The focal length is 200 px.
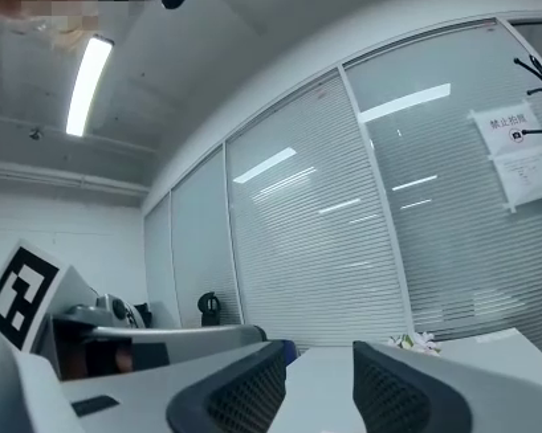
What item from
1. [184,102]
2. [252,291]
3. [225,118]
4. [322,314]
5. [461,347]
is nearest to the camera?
[461,347]

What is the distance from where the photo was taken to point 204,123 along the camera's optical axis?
6.835 feet

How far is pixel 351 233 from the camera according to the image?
889 millimetres

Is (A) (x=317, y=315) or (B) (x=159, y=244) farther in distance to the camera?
(B) (x=159, y=244)

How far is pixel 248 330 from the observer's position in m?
0.115

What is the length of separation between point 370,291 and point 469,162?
0.733m

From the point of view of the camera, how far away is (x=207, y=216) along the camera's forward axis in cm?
172.9

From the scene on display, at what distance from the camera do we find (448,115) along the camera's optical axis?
0.645 meters

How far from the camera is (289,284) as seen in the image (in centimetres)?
108.5

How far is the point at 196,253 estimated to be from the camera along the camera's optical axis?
1.771m

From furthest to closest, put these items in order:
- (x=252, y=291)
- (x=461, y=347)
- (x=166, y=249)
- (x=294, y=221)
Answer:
(x=166, y=249)
(x=252, y=291)
(x=294, y=221)
(x=461, y=347)

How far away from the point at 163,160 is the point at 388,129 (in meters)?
2.867

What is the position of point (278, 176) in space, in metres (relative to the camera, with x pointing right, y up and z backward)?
(0.046, 0.249, -1.257)

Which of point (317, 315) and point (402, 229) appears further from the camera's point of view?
point (317, 315)

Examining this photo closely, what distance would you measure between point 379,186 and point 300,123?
26.41 inches

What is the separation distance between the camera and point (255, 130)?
1.499 m

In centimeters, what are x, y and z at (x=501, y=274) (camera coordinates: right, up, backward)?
(87.0, -19.8, -42.5)

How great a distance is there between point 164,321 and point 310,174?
2.401 m

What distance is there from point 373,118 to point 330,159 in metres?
0.311

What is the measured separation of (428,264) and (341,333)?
1.770 ft

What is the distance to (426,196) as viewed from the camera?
2.255 feet

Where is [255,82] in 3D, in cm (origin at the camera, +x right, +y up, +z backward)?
(-17.8, 115.8, -163.4)

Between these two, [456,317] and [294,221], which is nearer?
[456,317]
